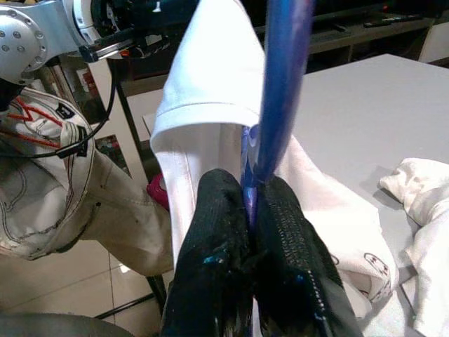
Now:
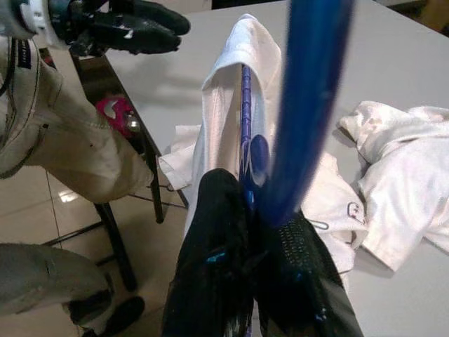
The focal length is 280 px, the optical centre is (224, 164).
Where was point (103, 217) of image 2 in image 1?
[154, 289]
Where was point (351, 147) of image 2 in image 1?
[398, 209]
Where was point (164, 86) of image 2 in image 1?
hidden
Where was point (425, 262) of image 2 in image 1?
out of view
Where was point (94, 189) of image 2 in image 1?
[141, 263]
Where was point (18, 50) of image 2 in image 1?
[84, 139]
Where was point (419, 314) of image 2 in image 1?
out of view
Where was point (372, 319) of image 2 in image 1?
out of view
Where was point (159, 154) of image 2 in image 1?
hidden
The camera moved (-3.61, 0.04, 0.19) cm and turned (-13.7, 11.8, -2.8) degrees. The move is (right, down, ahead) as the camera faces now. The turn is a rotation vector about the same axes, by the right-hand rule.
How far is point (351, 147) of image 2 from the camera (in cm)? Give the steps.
In image 1: (398, 209)
Lens distortion: small
Corrected for the turn = (398, 209) rotated by (13.7, -11.8, 2.8) degrees = (324, 147)
Disparity in x = 324 − 351 = -27 px
Pixels from centre = 324 − 224 = 100 px
Depth = (focal length × move right − pixels from centre × move ahead) / disparity = (280 × (-3.61) − 100 × 0.19) / (-27) = (-1010.8 − 19) / (-27) = -1029.8 / (-27) = 38.1 cm
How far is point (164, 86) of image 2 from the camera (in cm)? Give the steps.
In image 1: hidden, so can't triangulate
Depth ≈ 44.5 cm
